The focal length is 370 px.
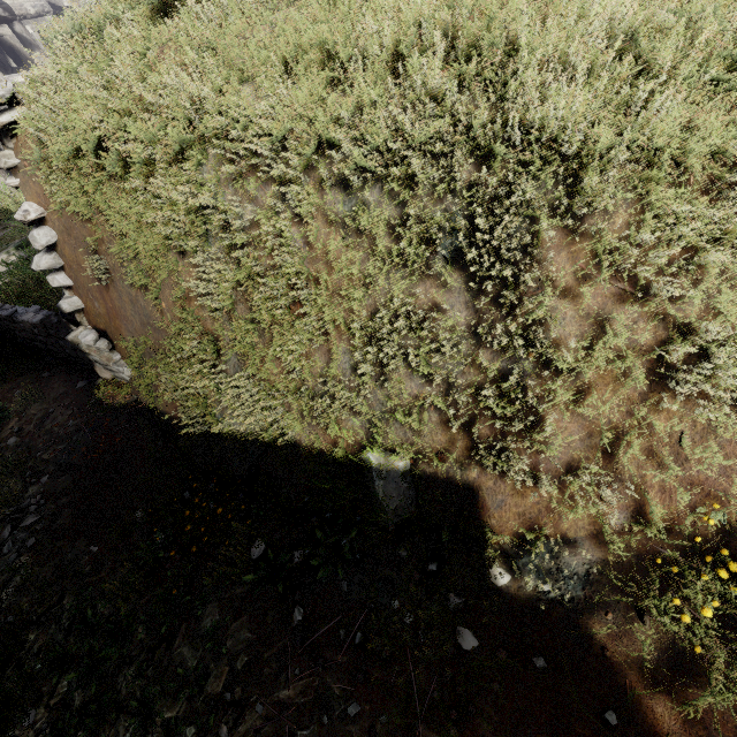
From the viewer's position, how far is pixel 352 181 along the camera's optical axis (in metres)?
2.47

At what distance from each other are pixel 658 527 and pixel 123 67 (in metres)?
4.90

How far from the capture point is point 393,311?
2566mm

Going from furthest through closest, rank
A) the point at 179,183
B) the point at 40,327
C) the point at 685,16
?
the point at 40,327, the point at 179,183, the point at 685,16

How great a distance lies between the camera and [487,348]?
2.44m

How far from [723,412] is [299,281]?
8.83 ft

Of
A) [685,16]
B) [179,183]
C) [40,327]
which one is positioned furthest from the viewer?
[40,327]

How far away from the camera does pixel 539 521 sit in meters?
2.32

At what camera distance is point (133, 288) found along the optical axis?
373 centimetres

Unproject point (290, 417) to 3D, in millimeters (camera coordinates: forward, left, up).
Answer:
(2936, 619, -390)

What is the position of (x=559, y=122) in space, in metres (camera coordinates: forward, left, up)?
(2.01, -1.04, 1.34)

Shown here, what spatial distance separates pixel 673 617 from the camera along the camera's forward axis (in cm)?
189

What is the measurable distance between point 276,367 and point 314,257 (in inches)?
37.5

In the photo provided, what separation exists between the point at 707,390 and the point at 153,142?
13.5 feet

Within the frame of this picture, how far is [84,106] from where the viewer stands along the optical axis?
9.75 feet

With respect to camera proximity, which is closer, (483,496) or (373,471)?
(483,496)

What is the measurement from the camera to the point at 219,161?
9.17ft

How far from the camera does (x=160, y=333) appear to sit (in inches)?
148

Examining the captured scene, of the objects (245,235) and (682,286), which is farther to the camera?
(245,235)

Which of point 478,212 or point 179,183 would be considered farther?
point 179,183

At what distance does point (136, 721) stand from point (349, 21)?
4773mm

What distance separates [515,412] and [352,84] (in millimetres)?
2279

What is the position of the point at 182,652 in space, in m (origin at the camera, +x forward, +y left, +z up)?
(2.62, 1.32, -2.01)
